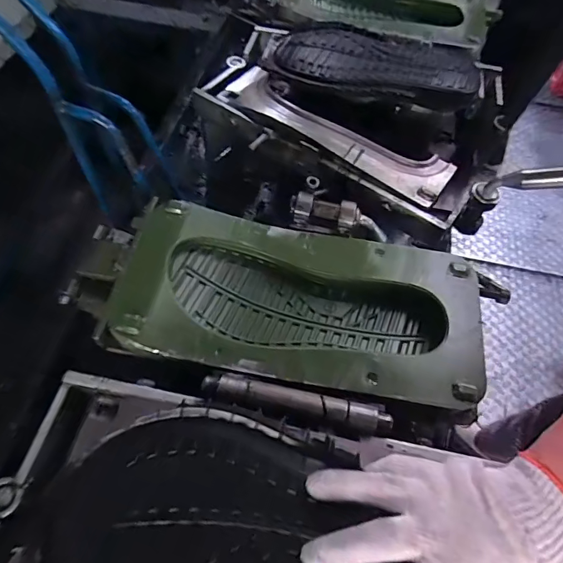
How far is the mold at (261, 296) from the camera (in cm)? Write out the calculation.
Edge pixels: (80, 267), (484, 360)
Physical size ≈ 41.0 cm
Size in pixels = √((484 − 80)² + (360 − 267)²) = 415 px
Focal length ≈ 420 px
Distance from the camera = focal length × physical size ÷ size in pixels = 420 × 41.0 ÷ 415 = 41.5 cm
